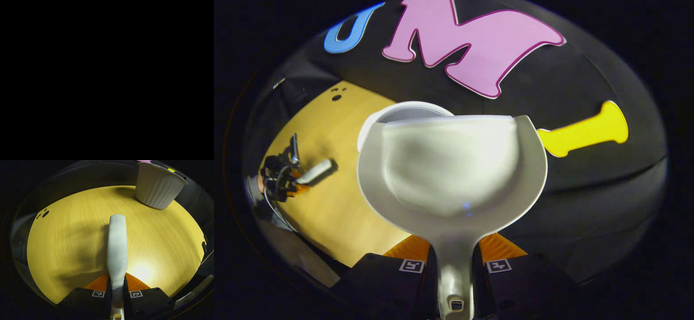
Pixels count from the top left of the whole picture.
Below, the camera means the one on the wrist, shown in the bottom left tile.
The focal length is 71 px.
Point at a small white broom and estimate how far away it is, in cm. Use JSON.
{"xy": [117, 244], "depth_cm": 11.4}
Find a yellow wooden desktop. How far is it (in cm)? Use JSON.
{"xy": [67, 237], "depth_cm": 15.7}
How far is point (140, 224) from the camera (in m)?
0.193
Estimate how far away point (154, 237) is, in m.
0.180
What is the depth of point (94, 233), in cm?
16.7
